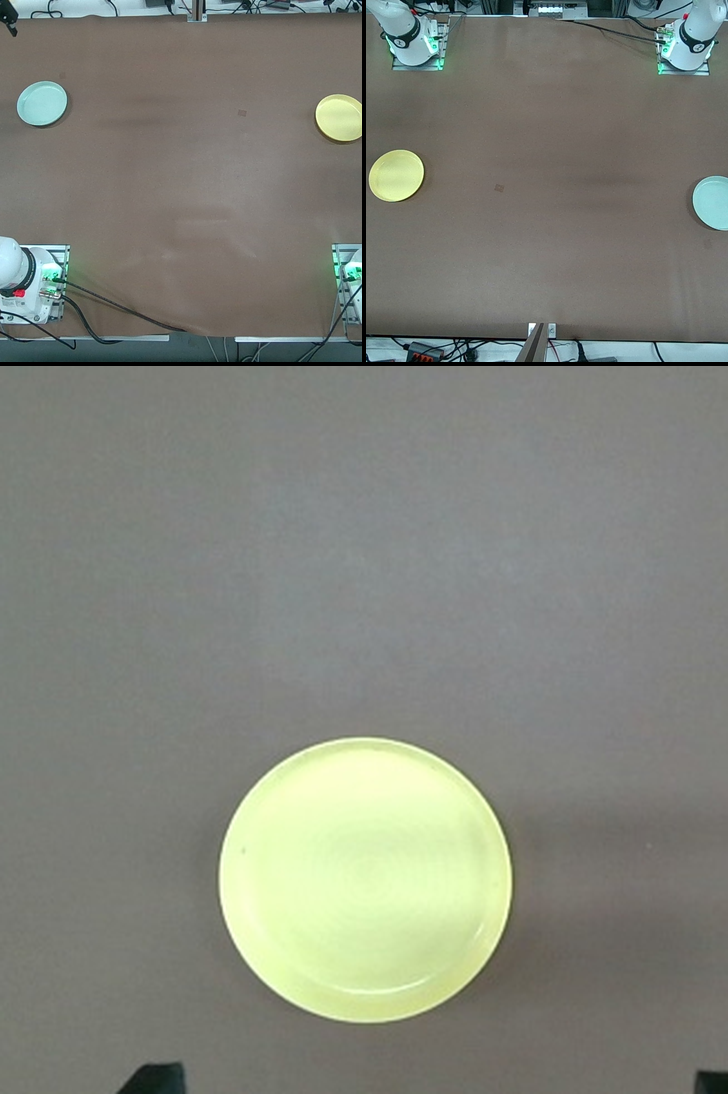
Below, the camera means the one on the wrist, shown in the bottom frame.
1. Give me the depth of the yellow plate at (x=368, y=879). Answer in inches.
Maybe 22.2 in.
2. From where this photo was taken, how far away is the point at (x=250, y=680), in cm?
56.9 cm, roughly.
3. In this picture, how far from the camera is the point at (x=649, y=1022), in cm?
About 54.7 cm from the camera.
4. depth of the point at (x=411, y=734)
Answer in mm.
558 mm from the camera.
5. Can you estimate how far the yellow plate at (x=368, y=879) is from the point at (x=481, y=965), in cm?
Looks like 9.3 cm.
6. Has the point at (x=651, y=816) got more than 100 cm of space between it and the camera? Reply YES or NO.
NO
